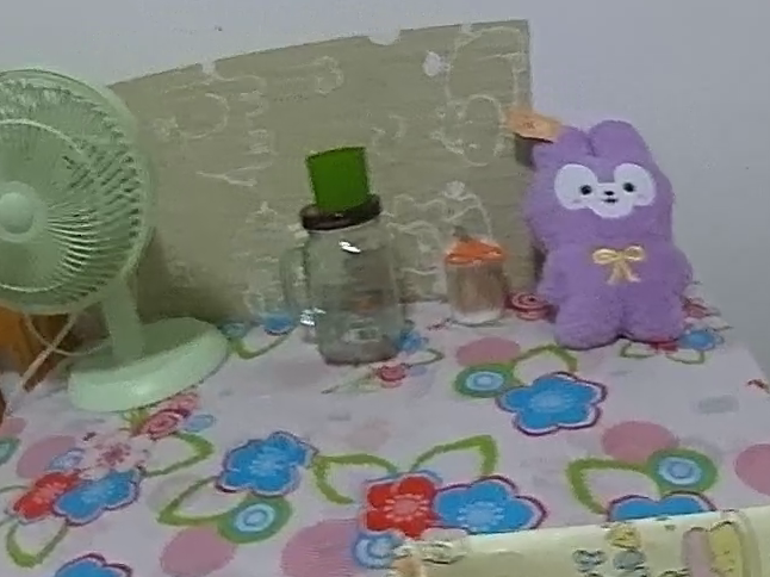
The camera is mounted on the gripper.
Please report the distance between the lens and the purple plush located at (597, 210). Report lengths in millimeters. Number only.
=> 619
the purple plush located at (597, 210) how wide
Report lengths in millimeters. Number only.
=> 120
